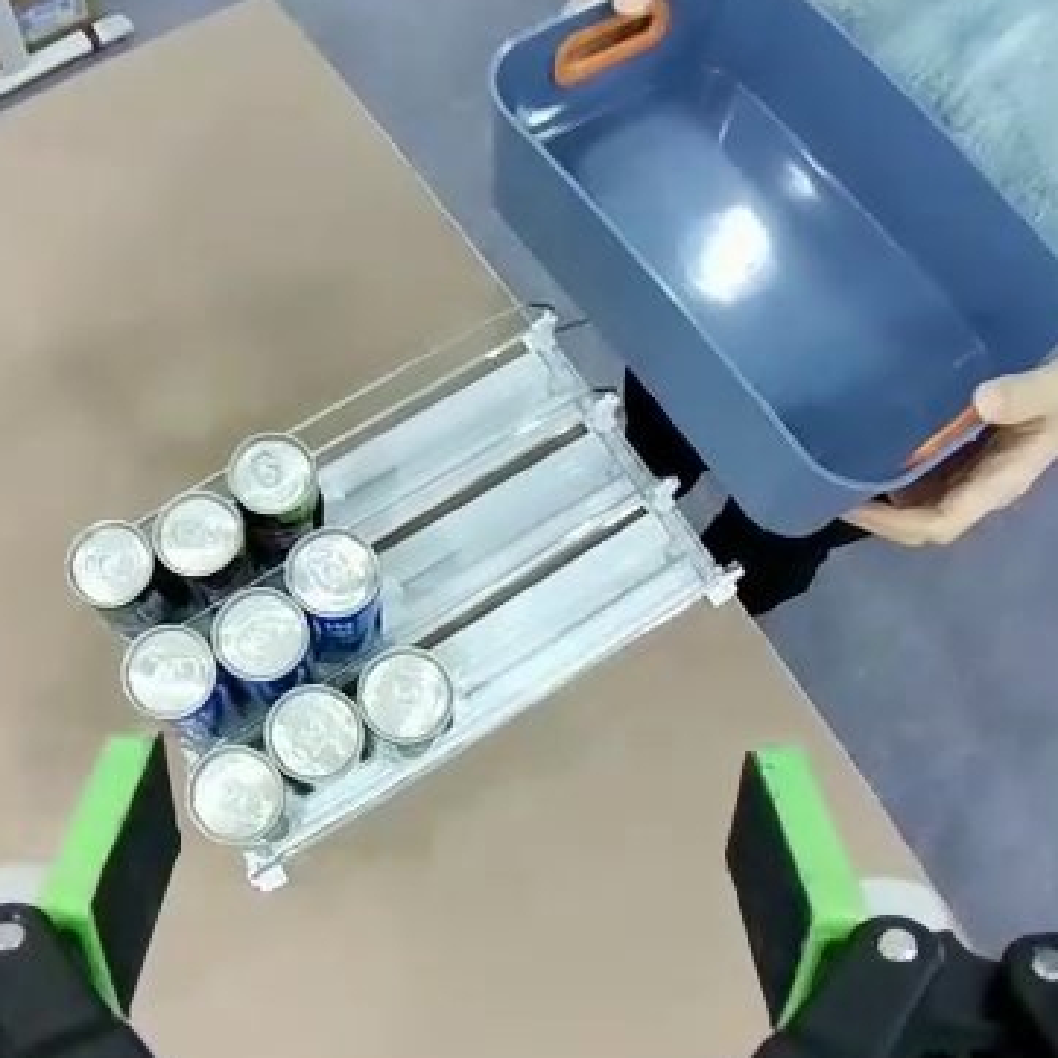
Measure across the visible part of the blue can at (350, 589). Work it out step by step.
Physical size ≈ 4.5 cm
Opposite edges: (302, 608), (378, 579)
Size in the image = √((378 − 302)² + (608 − 579)²) = 81 px
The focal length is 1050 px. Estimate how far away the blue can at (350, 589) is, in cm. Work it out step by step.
Depth = focal length × physical size / size in the image = 1050 × 4.5 / 81 = 58.3 cm
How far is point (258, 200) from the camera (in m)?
0.823
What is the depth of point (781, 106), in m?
0.562
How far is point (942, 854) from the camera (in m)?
1.522
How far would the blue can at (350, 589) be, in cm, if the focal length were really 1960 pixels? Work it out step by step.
Depth = focal length × physical size / size in the image = 1960 × 4.5 / 81 = 108.9 cm
